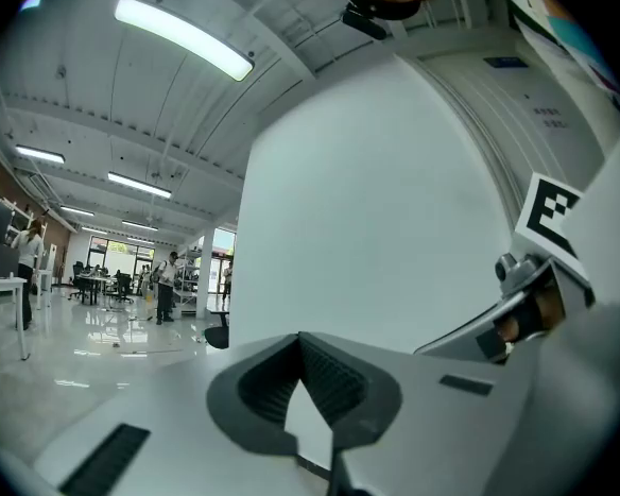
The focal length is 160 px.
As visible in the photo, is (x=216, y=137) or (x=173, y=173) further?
(x=173, y=173)

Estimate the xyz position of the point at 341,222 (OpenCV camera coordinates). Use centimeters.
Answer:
(13.0, -10.6, 65.8)

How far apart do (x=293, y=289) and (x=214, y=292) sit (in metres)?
4.54

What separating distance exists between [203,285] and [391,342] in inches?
190.26

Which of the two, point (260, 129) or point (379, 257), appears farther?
point (260, 129)

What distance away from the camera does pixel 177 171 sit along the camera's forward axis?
238.2 centimetres

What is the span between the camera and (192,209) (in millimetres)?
3851

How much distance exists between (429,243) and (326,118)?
37.36 inches

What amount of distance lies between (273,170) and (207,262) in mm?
4163

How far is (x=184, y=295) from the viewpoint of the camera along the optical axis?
3707mm

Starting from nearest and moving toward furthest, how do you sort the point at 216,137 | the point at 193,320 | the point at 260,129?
the point at 260,129 < the point at 216,137 < the point at 193,320

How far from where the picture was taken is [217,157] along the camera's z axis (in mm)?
2260

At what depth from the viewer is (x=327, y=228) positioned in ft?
2.27

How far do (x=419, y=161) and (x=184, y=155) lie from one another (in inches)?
120.95

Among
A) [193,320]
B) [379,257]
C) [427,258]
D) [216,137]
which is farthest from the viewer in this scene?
[193,320]

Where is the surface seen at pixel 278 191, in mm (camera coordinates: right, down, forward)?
(-194, -356, 967)

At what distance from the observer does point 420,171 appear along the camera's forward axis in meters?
0.50

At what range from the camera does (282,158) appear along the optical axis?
1031 mm

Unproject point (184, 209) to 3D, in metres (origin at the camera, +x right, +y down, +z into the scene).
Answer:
(-3.461, -1.097, 3.650)

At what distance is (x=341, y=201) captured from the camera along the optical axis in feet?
2.23

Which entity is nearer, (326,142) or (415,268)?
(415,268)

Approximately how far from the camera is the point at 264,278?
0.86 m

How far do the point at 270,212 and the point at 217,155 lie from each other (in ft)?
7.28
